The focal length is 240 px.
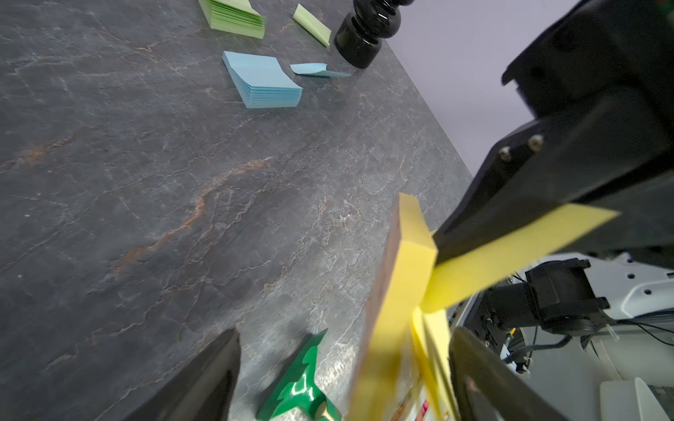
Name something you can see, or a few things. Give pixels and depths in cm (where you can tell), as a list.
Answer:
- yellow page (510,248)
- loose blue page (317,69): 40.0 cm

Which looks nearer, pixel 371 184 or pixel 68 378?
pixel 68 378

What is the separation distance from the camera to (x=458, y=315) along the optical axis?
0.360m

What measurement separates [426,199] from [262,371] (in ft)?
1.176

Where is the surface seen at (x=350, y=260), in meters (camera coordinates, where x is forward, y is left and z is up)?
(0.291, -0.014, -0.061)

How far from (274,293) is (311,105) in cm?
26.9

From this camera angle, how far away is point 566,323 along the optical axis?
301mm

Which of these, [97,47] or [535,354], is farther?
[535,354]

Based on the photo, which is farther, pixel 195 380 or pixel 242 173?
pixel 242 173

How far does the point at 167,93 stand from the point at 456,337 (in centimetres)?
32.1

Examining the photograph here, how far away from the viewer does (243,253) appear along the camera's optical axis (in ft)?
0.744

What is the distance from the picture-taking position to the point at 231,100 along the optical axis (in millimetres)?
292

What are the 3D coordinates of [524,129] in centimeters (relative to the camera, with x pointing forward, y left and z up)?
(9.7, -7.6, 3.0)

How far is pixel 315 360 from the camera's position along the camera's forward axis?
0.689ft

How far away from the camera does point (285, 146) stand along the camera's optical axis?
307 millimetres

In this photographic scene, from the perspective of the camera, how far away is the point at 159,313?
17.8cm

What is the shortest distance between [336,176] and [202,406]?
282 mm

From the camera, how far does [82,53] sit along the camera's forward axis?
0.221 m
